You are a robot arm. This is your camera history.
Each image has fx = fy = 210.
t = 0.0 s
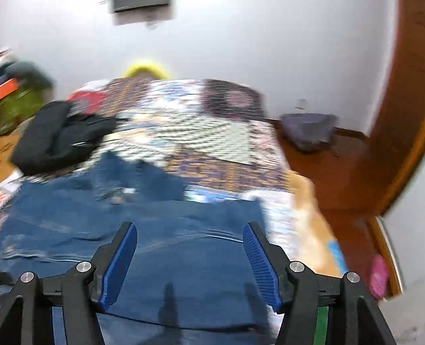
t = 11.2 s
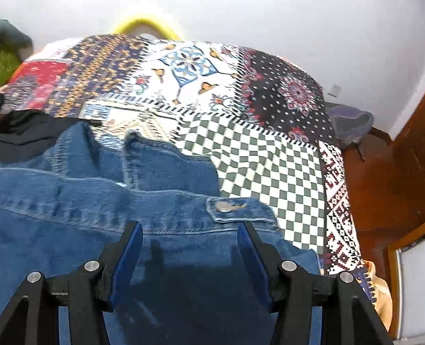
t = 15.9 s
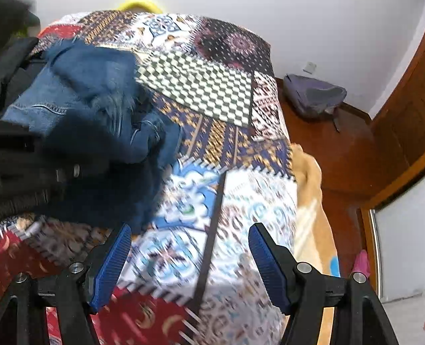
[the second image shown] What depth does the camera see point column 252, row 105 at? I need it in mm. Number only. 354
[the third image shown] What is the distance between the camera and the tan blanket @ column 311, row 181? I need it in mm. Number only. 284
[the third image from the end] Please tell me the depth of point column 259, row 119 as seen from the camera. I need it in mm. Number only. 695
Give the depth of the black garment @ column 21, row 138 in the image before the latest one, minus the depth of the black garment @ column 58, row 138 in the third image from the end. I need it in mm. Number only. -201
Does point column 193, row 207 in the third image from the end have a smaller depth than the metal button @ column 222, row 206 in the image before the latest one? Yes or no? No.
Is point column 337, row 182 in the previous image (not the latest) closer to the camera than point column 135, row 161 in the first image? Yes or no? Yes.
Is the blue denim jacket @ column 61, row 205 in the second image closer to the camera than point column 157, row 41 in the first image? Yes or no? Yes.
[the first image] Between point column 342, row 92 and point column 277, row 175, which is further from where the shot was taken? point column 342, row 92
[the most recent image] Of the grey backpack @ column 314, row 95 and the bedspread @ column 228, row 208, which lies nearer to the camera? bedspread
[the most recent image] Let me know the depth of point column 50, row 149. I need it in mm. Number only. 90
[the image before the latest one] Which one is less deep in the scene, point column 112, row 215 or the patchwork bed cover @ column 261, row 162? point column 112, row 215
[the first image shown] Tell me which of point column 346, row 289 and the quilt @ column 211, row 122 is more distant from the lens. quilt @ column 211, row 122
